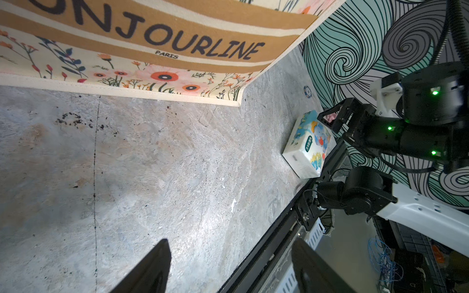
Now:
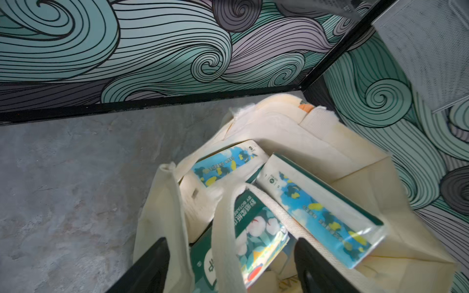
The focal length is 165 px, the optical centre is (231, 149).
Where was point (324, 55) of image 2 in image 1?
out of view
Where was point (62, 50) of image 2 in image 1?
out of view
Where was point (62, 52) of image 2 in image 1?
out of view
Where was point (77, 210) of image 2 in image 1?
out of view
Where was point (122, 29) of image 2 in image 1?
out of view
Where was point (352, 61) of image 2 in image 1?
out of view
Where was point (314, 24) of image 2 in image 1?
out of view
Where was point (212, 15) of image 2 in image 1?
out of view
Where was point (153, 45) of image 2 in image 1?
out of view
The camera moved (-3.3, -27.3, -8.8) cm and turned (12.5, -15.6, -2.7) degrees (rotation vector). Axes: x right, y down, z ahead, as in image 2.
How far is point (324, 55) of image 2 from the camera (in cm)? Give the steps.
In image 1: out of view, so can't triangulate
Depth by eye: about 63.1 cm
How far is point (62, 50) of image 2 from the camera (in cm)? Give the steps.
In image 1: out of view, so can't triangulate
Depth by eye: about 28.5 cm
